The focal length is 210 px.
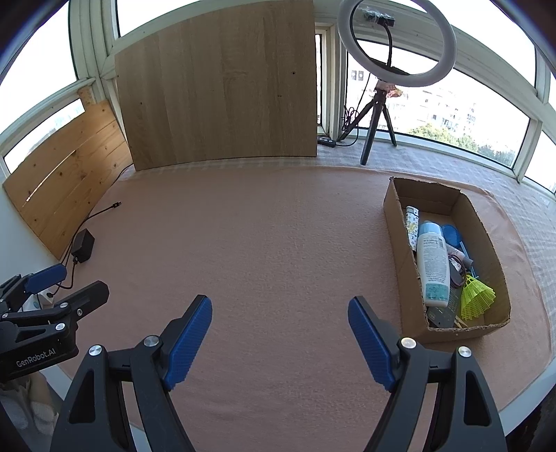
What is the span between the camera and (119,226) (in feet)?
1.272

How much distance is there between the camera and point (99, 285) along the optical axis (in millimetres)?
120

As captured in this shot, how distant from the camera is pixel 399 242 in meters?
0.270

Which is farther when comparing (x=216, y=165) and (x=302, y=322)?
(x=216, y=165)

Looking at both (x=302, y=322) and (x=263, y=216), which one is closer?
(x=302, y=322)

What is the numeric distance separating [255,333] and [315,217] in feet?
0.685

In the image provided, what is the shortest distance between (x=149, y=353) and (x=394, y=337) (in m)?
0.095

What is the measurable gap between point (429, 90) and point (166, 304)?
85.0cm

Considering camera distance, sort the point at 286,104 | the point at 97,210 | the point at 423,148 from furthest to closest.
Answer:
1. the point at 423,148
2. the point at 97,210
3. the point at 286,104

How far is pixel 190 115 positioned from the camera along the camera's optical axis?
0.439 m

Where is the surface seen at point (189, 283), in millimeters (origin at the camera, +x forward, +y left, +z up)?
(290, 130, -61)

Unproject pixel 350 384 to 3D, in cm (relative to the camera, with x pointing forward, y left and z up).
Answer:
(19.1, -8.0, -15.9)

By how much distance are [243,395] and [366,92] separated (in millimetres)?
689

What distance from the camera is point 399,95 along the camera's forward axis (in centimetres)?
37.1

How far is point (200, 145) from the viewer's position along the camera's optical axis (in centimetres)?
49.3

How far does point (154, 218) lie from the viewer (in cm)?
39.2

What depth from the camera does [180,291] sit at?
11.11 inches

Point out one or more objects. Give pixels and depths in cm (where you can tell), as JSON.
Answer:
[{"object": "small patterned tube", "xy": [412, 222], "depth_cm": 27.8}, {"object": "round blue lid", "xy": [450, 233], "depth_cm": 27.8}, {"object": "neon yellow shuttlecock", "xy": [475, 296]}, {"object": "pale blue cap", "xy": [430, 228], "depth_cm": 25.6}, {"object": "brown cardboard box", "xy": [400, 257], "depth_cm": 26.3}]
